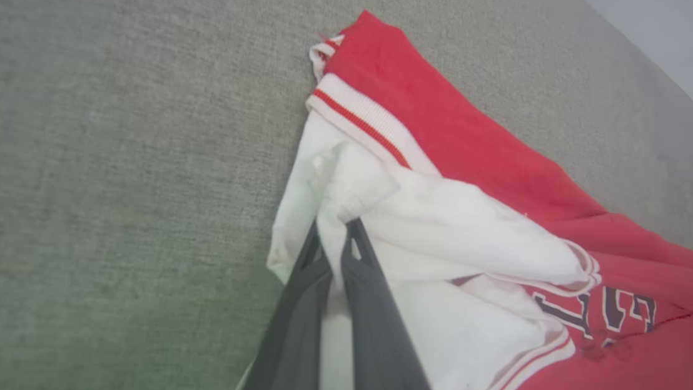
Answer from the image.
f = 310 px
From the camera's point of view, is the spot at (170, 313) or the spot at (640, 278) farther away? The spot at (640, 278), it's more distant.
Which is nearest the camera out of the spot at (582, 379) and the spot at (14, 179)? The spot at (14, 179) sits closer.
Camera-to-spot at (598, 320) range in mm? It's roughly 195 mm from the lens.
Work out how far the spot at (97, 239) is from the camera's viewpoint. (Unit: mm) 96 mm, roughly.
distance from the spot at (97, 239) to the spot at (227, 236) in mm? My estimate is 39 mm.
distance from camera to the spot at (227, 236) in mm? The camera is 112 mm from the spot at (227, 236).
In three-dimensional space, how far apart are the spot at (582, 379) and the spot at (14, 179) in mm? Best guess: 284 mm.
